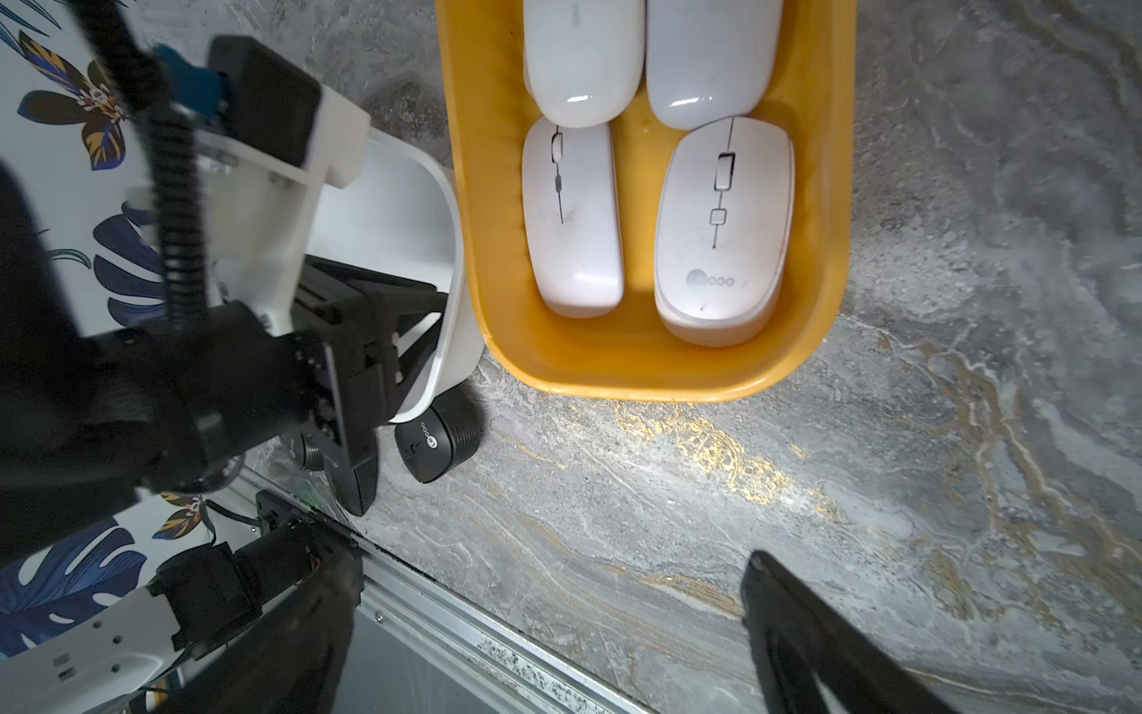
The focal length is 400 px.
Which horizontal direction in the frame leads the yellow bin near x=553, y=345 to the plain white mouse near x=727, y=191? Answer: right
Would a finger opening of 8 cm be too small for the plain white mouse near x=727, y=191? Write 1 for yes and 0 for no. Answer: 0
Given the plain white mouse near x=727, y=191, is the yellow bin near x=553, y=345 down or up from it in the picture? Answer: down
Along the camera's axes, how far is it from the glossy white mouse near x=711, y=43 to the yellow bin near x=553, y=345 in each of left/right, up/down and forward/back? (Unit: cm) Answer: left 7.1 cm, down 12.5 cm, forward 5.6 cm
